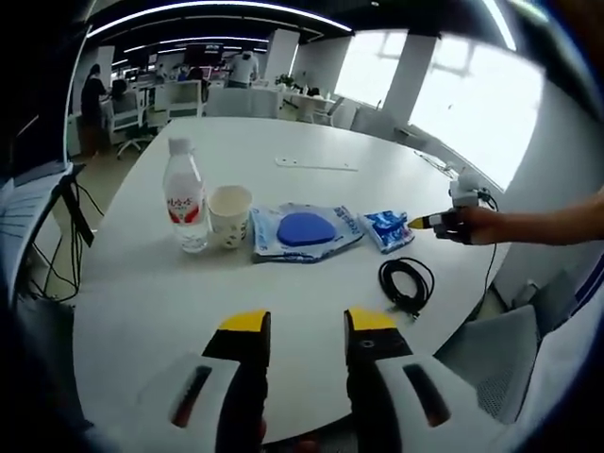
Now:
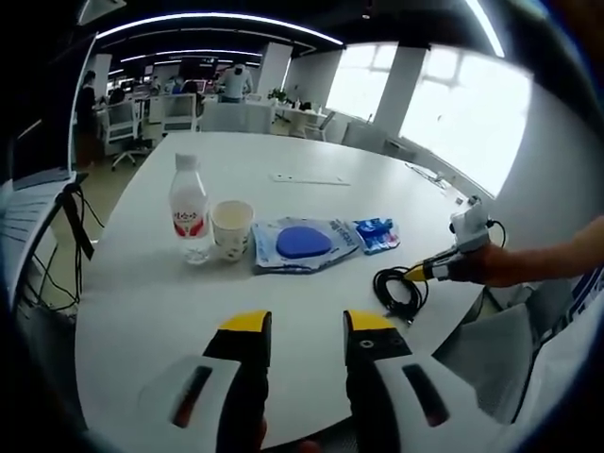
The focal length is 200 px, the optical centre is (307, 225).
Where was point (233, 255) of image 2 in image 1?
[231, 242]
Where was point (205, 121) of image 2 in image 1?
[210, 107]
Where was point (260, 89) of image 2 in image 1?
[268, 74]
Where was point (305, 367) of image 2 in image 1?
[302, 362]
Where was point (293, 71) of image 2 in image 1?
[300, 57]
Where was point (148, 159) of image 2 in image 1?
[149, 147]
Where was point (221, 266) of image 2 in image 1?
[219, 254]
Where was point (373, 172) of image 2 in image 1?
[381, 158]
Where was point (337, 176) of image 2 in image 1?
[344, 161]
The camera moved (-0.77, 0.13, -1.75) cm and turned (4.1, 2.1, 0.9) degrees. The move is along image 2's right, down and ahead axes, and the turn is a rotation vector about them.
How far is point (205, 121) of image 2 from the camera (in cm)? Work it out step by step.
In image 1: (210, 107)
Lens distortion: too large to triangulate
Estimated depth ≈ 93.5 cm
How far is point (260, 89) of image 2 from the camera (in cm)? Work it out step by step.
In image 1: (268, 74)
Lens distortion: too large to triangulate
Estimated depth ≈ 473.6 cm
